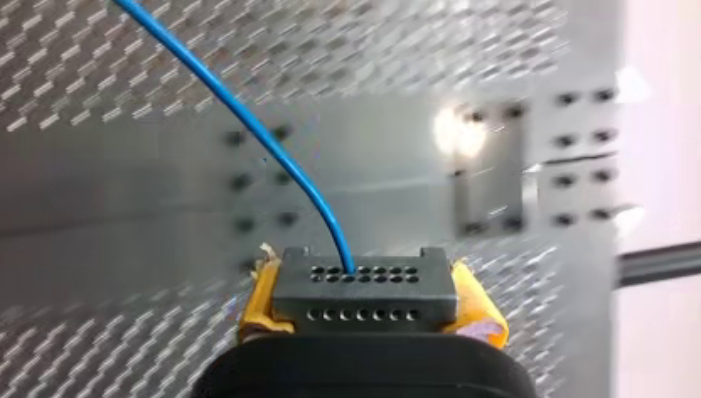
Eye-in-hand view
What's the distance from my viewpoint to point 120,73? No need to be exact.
approximately 34 cm
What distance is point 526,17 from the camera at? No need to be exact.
approximately 36 cm
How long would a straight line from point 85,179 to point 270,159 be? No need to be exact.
approximately 12 cm
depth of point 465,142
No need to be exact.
approximately 37 cm
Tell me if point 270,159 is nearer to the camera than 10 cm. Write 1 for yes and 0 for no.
0
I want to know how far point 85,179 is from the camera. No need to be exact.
approximately 35 cm
